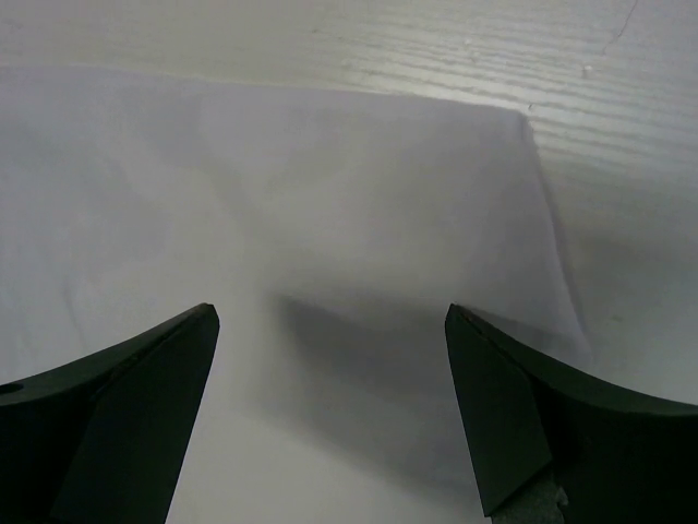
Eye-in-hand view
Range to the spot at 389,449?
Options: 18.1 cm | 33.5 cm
18.1 cm
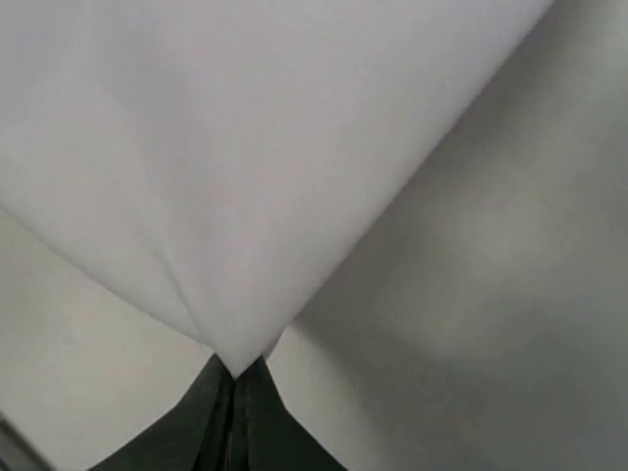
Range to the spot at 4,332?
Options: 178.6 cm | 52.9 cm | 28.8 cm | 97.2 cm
28.8 cm
